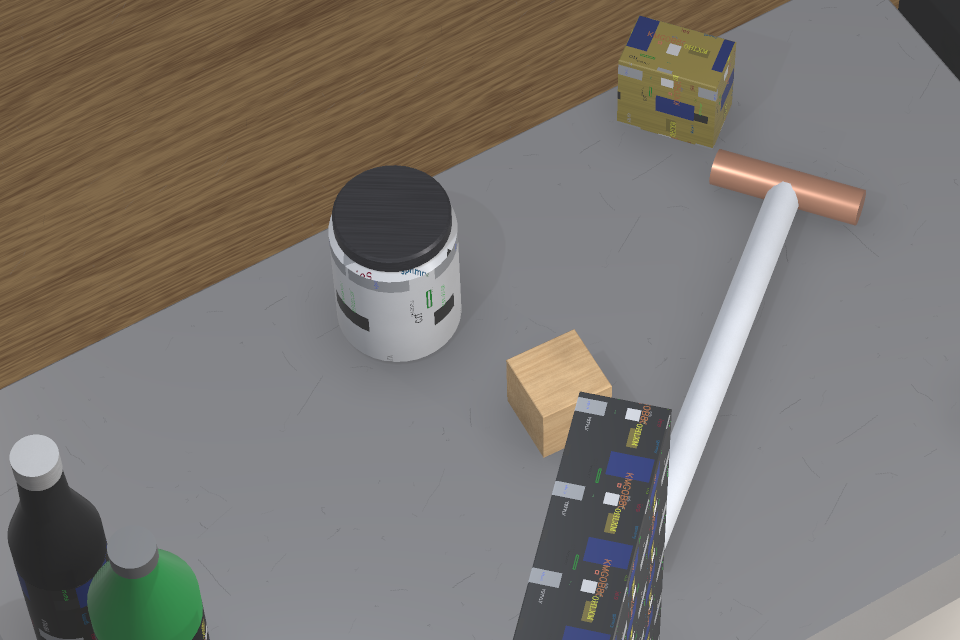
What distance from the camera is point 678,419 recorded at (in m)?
2.16

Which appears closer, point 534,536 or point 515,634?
point 515,634

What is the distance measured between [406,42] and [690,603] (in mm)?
1303

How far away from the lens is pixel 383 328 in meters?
2.18

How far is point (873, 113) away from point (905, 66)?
0.05 metres

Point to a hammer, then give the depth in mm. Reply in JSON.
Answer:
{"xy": [745, 295], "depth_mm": 2211}

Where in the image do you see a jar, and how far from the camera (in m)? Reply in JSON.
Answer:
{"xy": [395, 263], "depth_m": 2.115}

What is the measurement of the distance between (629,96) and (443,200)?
0.729 ft

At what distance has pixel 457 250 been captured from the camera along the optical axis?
216.2 centimetres

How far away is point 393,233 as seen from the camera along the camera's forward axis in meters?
2.12

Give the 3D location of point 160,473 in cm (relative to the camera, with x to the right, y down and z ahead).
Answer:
(-22.0, 10.6, 217.1)

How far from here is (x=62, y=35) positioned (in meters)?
3.31

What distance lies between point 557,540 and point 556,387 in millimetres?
372

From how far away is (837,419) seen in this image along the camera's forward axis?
2183 millimetres

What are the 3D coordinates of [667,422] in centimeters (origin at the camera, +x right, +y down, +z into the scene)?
(10.8, 5.9, 181.7)

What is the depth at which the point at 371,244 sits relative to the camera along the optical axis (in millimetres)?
2120

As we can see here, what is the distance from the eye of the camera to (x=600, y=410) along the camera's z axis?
1823 mm

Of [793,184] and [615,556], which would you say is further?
[793,184]

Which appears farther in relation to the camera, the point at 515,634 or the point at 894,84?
the point at 894,84
